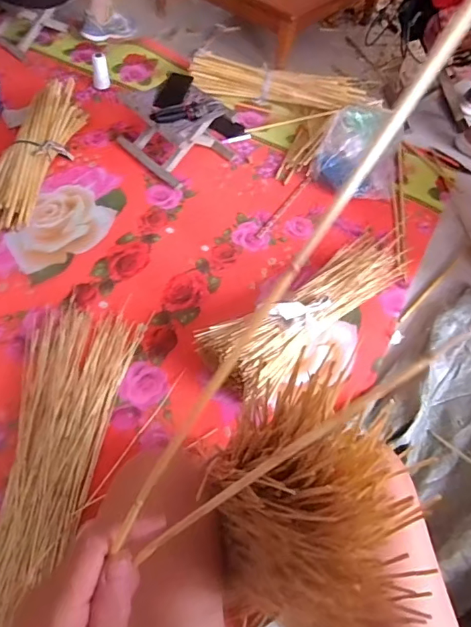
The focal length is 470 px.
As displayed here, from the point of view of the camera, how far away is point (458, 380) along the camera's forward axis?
109.2cm

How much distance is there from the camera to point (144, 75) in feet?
5.452

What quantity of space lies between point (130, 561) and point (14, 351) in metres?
0.847

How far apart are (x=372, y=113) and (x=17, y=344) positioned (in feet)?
4.073

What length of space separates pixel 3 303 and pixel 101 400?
0.364 meters

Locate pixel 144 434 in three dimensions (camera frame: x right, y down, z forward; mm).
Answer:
(-188, 246, 957)

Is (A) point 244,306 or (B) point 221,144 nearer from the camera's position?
(A) point 244,306

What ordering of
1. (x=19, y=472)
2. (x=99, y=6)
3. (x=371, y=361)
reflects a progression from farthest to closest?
(x=99, y=6) → (x=371, y=361) → (x=19, y=472)

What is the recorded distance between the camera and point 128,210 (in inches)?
48.46

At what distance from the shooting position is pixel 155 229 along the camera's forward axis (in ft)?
3.920

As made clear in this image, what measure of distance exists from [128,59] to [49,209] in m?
0.789

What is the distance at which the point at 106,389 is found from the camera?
949 mm

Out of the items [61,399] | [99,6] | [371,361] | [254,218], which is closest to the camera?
[61,399]

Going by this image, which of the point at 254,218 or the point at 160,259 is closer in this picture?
the point at 160,259

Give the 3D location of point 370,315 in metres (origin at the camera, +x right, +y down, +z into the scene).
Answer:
(0.319, 0.003, 1.141)

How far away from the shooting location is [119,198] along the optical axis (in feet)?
4.193

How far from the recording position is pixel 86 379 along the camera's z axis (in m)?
0.948

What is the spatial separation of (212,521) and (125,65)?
1.683 metres

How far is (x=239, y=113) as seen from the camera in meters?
1.552

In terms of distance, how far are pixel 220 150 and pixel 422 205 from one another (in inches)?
24.11

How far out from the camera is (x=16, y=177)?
114.1 cm

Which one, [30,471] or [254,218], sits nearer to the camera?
[30,471]

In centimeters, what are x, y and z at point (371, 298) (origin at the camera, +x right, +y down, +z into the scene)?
(32.5, -3.7, 115.4)
